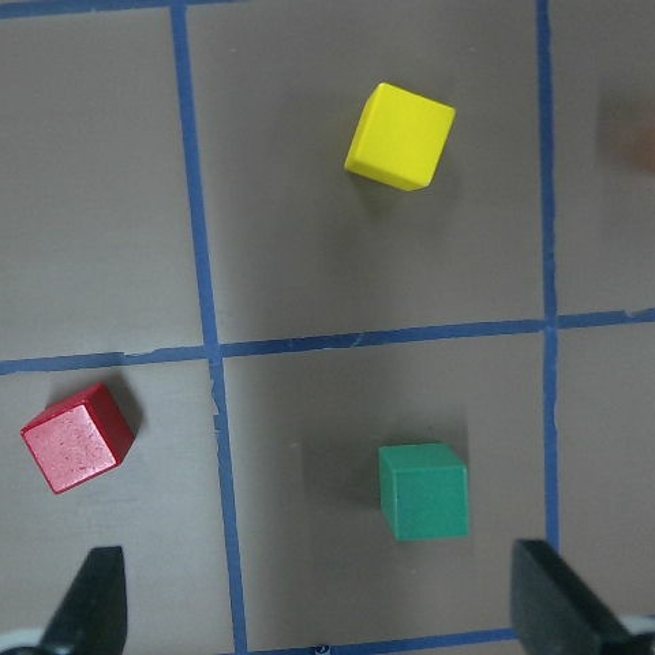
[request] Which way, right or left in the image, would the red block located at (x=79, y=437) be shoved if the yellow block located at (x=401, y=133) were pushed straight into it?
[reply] left
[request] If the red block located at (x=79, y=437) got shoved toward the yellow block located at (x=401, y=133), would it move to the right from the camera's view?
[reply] yes
